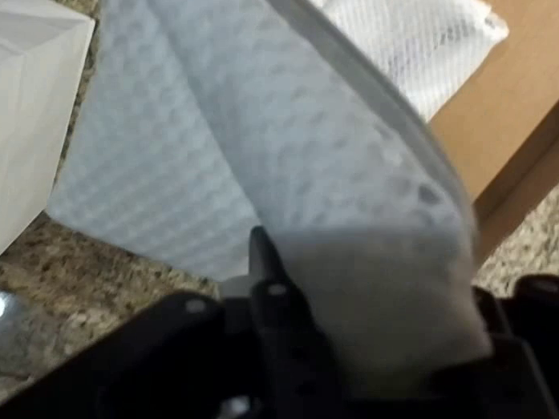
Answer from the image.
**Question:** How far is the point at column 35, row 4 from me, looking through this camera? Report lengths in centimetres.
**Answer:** 50.3 cm

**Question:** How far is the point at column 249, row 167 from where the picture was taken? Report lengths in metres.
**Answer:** 0.136 m

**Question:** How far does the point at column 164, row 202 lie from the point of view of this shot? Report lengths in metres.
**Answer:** 0.171 m

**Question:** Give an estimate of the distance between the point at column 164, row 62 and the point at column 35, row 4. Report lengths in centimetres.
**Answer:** 42.8 cm

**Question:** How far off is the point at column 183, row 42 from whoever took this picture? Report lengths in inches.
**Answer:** 5.5 in

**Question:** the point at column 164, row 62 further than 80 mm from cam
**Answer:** yes

